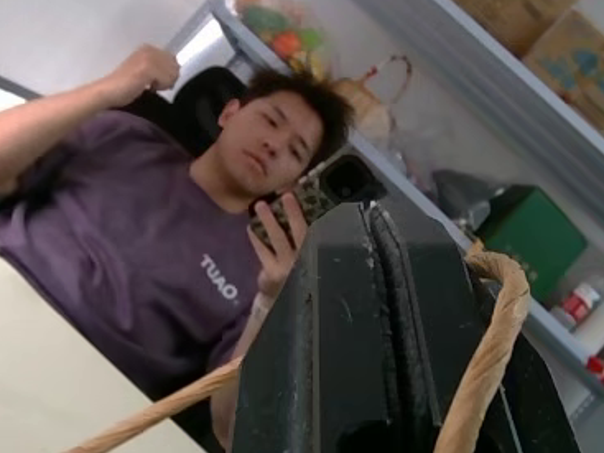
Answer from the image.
Which is closer to where the photo was taken from, the beige twine loop handle at column 466, row 412 or point column 267, row 5?
The beige twine loop handle at column 466, row 412 is nearer.

In this picture, how far from the camera is point column 101, row 229?
That's 0.911 m.

Depth ordering question: point column 142, row 186 in front of point column 377, row 315 relative to the camera? True or false?
false

Point column 269, row 86 farther than point column 158, row 307 by?
Point column 269, row 86 sits 0.198 m further back.

